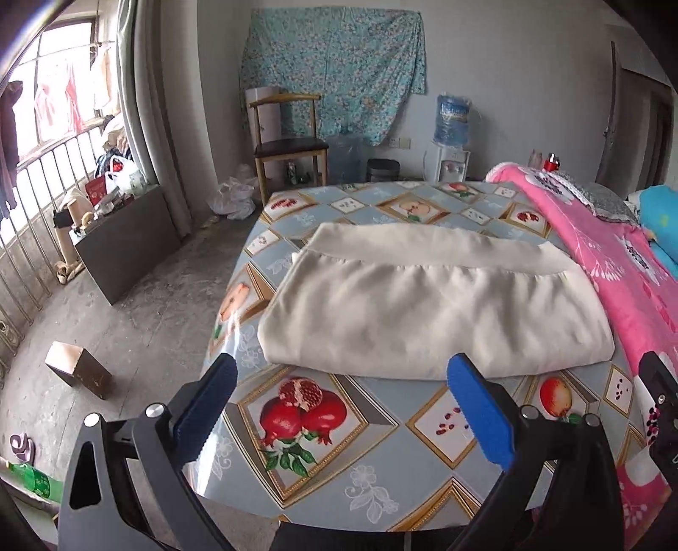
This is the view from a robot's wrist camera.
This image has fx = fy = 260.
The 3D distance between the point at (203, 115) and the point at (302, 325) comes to 158 centimeters.
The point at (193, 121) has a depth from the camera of 118 centimeters.
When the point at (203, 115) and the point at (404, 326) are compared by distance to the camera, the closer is the point at (404, 326).
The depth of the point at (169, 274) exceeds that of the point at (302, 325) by 87 centimeters.
